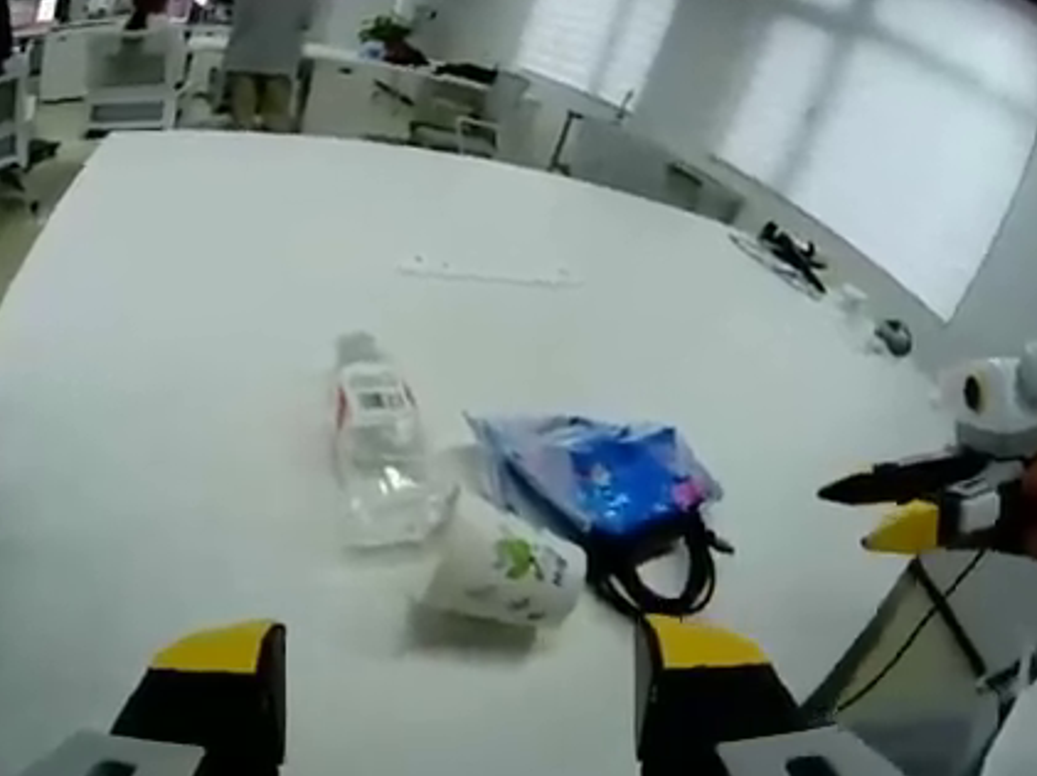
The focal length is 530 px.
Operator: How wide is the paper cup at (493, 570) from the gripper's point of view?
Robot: 2.1 in.
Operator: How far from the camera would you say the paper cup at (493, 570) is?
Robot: 10.3 in.
